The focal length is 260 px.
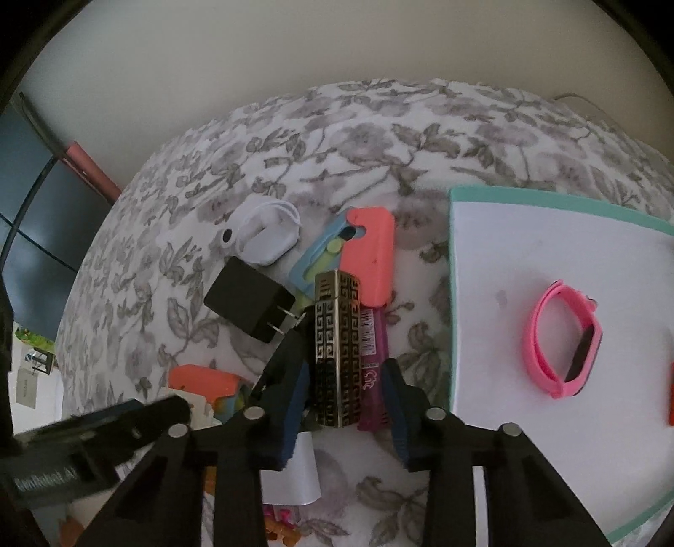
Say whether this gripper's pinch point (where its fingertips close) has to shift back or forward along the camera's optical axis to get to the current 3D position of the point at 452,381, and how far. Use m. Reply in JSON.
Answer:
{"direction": "back", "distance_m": 0.027}

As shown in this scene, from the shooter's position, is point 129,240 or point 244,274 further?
point 129,240

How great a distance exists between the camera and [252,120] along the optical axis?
1.134 feet

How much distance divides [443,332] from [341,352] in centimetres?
6.2

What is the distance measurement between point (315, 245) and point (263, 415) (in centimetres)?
12.1

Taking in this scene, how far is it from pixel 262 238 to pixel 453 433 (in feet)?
0.617

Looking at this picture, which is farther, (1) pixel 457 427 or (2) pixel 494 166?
(2) pixel 494 166

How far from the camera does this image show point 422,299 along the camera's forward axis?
5.98 inches

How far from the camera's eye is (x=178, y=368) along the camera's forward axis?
0.525ft

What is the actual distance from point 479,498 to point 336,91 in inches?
18.90

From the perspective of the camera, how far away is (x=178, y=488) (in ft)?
0.137

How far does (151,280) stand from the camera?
24.7 centimetres

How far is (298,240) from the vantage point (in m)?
0.198

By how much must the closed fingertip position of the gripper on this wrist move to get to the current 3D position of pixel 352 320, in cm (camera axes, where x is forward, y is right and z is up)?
(0.4, 0.4, 2.4)

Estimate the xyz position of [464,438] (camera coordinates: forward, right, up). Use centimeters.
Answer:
(6.6, 3.8, -4.4)

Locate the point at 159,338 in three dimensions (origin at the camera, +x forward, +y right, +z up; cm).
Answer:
(20.7, -17.9, -4.1)

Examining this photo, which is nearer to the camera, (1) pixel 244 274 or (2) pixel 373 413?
(2) pixel 373 413

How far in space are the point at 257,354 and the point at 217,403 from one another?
4.5cm

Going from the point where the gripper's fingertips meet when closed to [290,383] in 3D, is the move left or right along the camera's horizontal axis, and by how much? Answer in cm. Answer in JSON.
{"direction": "left", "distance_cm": 2.1}

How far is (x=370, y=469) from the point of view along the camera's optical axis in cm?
12.1

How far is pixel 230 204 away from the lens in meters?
0.250

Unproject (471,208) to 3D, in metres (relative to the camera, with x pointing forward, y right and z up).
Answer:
(0.149, 0.085, 0.058)

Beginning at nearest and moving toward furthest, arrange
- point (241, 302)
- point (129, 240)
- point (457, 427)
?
point (457, 427), point (241, 302), point (129, 240)

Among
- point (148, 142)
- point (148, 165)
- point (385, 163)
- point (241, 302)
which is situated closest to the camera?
point (241, 302)

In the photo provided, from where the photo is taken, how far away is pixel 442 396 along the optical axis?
0.127 metres

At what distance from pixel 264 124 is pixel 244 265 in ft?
0.959

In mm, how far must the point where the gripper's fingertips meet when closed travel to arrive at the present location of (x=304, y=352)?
21
